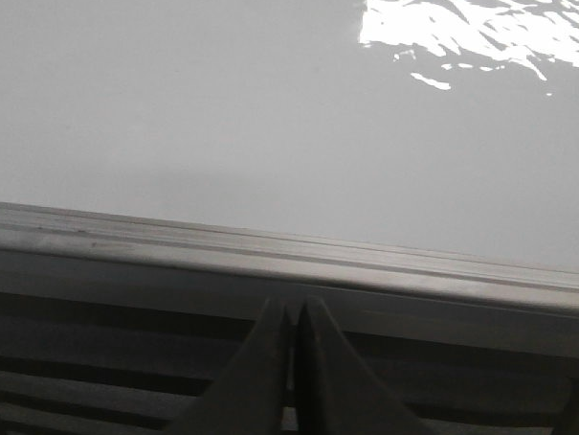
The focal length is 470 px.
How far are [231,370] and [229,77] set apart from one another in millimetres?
149

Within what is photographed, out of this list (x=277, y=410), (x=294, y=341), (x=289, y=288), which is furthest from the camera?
(x=289, y=288)

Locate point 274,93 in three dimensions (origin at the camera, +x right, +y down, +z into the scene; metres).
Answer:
(-0.007, -0.053, 0.201)

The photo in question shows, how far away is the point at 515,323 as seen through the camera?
20.0 cm

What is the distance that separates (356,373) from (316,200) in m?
0.12

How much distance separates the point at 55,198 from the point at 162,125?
53 millimetres

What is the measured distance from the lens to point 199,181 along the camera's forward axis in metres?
0.20

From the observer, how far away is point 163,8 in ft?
0.66

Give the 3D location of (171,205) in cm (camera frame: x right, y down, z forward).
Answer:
(-5.0, -0.5, 20.0)

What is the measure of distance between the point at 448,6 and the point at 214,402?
0.19 metres

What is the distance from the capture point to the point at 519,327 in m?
0.20

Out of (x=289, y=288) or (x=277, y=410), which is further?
(x=289, y=288)

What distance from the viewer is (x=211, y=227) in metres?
0.20

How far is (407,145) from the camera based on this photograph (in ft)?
0.66

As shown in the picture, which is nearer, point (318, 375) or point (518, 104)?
point (318, 375)

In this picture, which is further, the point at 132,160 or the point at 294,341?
the point at 132,160

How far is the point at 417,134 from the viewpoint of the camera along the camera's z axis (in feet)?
0.66

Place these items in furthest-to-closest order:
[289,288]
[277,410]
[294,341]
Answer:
[289,288] → [294,341] → [277,410]

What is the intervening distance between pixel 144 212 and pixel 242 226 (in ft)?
0.14

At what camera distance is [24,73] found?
0.20m

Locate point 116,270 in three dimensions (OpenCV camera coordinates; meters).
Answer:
(-0.069, 0.021, 0.192)

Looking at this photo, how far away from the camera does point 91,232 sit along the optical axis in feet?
0.65
